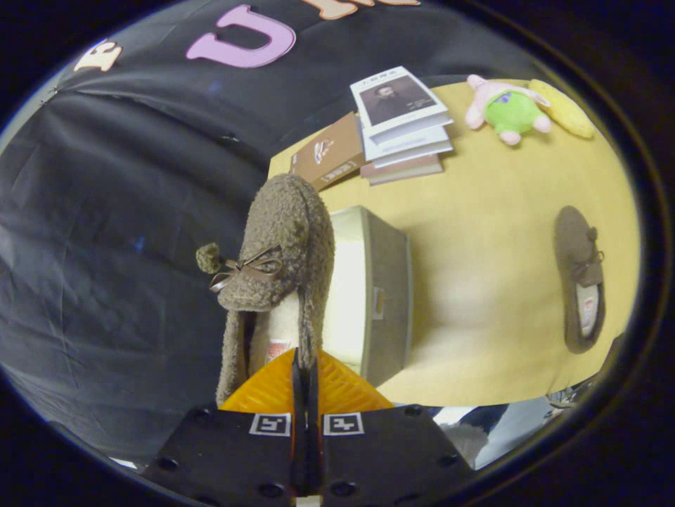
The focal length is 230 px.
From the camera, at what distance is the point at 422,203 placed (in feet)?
1.368

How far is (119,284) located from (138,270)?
0.092m

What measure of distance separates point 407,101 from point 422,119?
72 millimetres

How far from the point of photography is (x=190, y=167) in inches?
28.09

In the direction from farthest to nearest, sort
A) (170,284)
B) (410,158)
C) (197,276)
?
(197,276) > (170,284) > (410,158)

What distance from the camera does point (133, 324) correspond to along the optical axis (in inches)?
18.98

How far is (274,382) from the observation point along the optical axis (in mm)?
93

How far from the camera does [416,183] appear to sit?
43.4 cm

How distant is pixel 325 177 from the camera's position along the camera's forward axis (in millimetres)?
521

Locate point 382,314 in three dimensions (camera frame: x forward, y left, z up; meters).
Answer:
(0.274, -0.058, -0.085)

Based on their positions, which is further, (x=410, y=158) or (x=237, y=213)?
(x=237, y=213)

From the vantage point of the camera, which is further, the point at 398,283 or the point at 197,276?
the point at 197,276

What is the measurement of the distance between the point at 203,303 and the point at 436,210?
77.7cm

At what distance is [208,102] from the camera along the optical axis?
0.603 metres

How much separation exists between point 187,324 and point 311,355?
742 mm

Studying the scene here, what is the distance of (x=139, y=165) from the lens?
545mm

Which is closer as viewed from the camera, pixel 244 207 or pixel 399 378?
pixel 399 378

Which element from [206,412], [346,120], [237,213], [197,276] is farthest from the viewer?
[237,213]

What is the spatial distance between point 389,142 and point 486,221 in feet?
0.807

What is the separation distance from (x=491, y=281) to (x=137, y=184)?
3.356 feet

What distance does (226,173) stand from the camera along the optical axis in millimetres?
828

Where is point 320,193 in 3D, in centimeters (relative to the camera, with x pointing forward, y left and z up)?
(59.1, 4.1, 18.3)

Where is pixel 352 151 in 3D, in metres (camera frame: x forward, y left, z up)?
(0.449, -0.038, 0.248)
